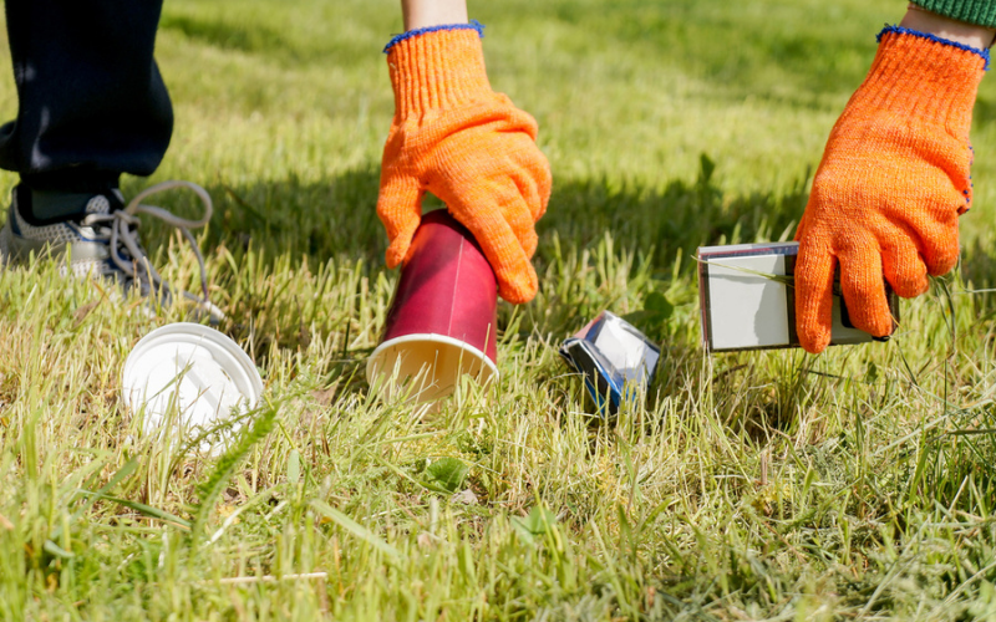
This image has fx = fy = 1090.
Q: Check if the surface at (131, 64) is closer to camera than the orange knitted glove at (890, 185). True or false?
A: false
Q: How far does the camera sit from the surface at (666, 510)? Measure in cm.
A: 63.0 cm
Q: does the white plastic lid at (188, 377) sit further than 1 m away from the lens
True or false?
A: false
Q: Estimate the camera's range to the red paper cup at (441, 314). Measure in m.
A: 0.711 m
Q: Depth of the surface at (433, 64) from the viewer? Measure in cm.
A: 74.1 cm
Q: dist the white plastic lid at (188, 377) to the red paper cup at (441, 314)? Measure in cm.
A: 16.5 cm
